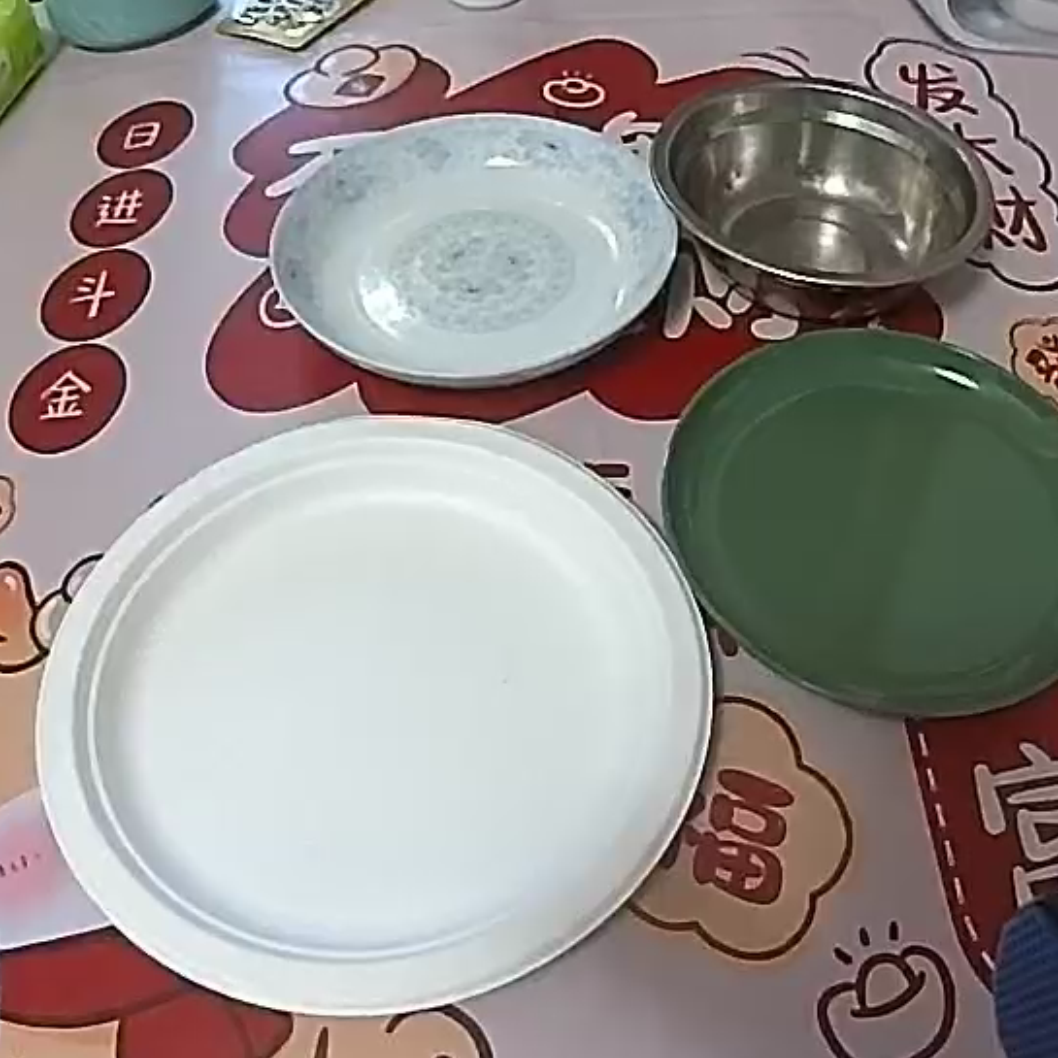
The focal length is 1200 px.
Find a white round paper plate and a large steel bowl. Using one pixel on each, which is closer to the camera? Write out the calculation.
White round paper plate: at (375, 684), depth: about 41.1 cm
Large steel bowl: at (816, 191), depth: about 53.2 cm
Compare the depths: 41.1 < 53.2
Answer: white round paper plate
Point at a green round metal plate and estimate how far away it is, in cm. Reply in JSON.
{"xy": [890, 521], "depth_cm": 42.4}
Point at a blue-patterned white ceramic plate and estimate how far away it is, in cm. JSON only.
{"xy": [470, 247], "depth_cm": 52.8}
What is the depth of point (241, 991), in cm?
33.6
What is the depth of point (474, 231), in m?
0.534
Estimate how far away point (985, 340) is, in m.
0.489
